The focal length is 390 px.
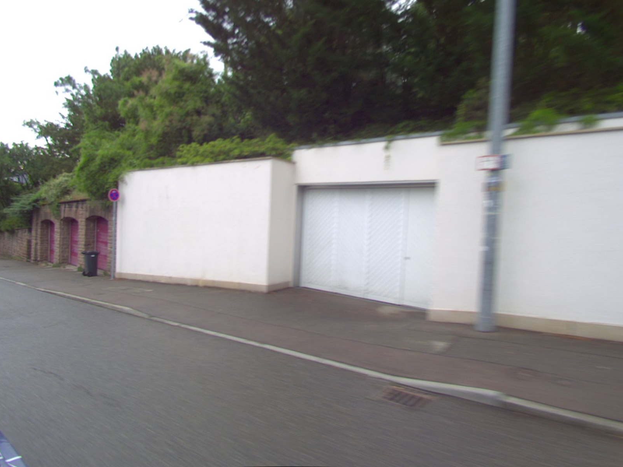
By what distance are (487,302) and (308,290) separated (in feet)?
15.3

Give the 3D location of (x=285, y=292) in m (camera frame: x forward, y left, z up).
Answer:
(9.34, 0.64, -1.38)

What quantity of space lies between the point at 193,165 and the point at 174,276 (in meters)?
3.17

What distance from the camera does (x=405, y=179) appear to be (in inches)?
305

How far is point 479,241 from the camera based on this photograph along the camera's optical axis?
6.14 m

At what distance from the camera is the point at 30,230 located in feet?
68.8

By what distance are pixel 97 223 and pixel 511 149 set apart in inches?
610

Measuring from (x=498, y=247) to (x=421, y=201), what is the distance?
2364 millimetres

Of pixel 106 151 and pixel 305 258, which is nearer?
pixel 305 258

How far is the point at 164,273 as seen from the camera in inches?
451

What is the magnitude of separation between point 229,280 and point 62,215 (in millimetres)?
12331

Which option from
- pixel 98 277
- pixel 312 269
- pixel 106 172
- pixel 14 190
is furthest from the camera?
pixel 14 190

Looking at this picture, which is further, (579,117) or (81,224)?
(81,224)

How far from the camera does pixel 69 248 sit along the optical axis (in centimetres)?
1794

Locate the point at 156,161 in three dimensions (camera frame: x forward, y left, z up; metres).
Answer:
(12.82, 5.22, 2.35)

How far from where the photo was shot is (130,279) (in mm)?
12652

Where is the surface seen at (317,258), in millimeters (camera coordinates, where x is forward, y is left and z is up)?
(9398, -127, -588)

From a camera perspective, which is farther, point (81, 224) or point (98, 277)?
point (81, 224)

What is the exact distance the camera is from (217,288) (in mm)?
9846

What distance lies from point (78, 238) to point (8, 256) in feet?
40.7

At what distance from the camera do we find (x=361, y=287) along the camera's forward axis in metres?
8.67

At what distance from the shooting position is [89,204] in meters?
15.3

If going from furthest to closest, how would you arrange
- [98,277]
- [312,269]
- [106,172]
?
[98,277]
[106,172]
[312,269]
